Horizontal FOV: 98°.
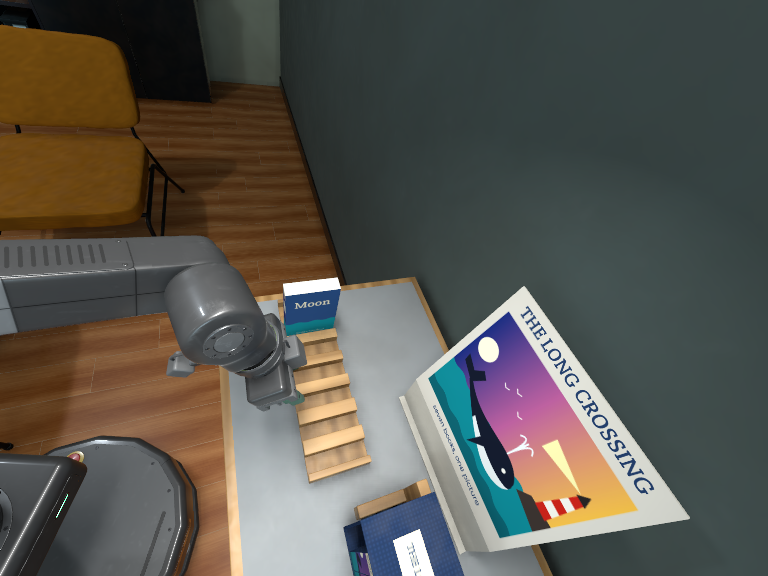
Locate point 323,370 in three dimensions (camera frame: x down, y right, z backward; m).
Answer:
(0.187, -0.137, -0.761)

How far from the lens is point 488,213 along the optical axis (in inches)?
27.16

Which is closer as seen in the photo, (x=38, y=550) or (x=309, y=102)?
(x=38, y=550)

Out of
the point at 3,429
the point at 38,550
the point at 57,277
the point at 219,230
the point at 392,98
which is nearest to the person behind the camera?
the point at 57,277

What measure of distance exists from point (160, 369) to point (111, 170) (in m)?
0.888

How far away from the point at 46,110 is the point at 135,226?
1.921 ft

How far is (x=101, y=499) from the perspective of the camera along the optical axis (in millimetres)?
950

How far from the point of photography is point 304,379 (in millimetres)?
739

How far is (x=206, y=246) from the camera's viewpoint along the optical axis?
35.1 centimetres

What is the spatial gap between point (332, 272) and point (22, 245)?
66.08 inches

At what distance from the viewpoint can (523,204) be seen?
1.971 ft

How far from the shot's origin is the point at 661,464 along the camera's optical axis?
0.439 m

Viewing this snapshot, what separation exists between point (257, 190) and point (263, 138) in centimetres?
63.0

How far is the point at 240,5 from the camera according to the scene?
102.24 inches

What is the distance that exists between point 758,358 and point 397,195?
0.894m

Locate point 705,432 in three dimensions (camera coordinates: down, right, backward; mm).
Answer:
(168, 373, -390)

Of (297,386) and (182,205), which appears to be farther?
(182,205)

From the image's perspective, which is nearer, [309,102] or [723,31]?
[723,31]

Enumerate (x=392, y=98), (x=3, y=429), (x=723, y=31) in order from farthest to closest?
1. (x=3, y=429)
2. (x=392, y=98)
3. (x=723, y=31)

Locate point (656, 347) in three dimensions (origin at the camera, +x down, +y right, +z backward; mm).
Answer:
(76, 346, -427)

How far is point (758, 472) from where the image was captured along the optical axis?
0.352m

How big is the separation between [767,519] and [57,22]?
3.527 m

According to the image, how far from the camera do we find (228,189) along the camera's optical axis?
7.111 ft
